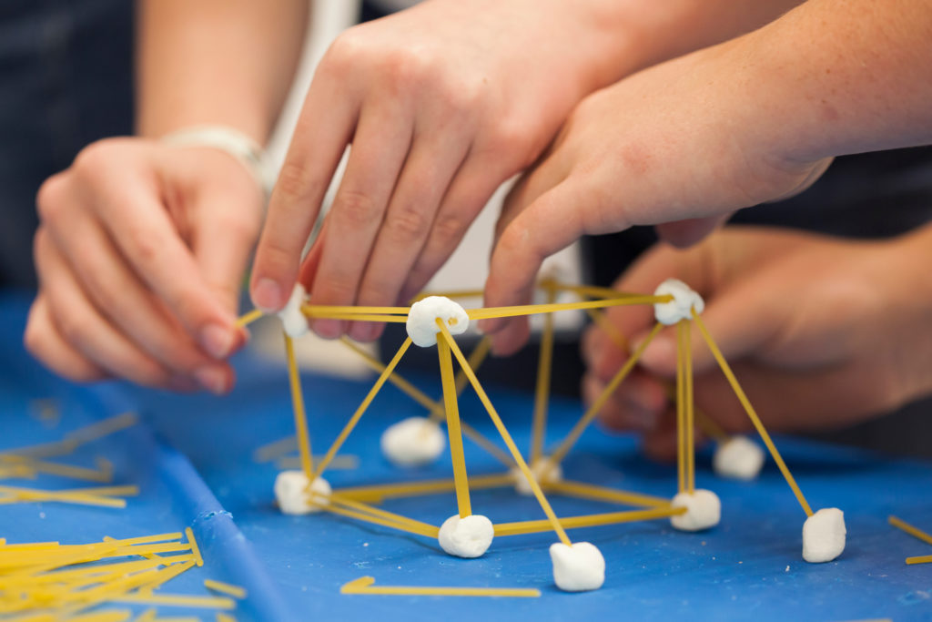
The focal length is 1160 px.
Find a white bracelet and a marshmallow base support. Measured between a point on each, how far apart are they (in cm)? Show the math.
White bracelet: at (229, 147), depth ≈ 47.3 cm
Marshmallow base support: at (413, 441), depth ≈ 41.1 cm
Gap across the image ≈ 13.7 cm
Depth gap = 47.3 − 41.1 = 6.2 cm
Distance = √(gap across the image² + depth gap²) = √(13.7² + 6.2²) = 15.0 cm
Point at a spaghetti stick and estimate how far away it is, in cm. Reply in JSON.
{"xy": [506, 439], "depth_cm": 29.9}
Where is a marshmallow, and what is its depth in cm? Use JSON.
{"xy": [430, 316], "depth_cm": 30.4}
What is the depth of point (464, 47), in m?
0.34
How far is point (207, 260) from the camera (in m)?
0.41
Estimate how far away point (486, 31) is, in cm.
34.7
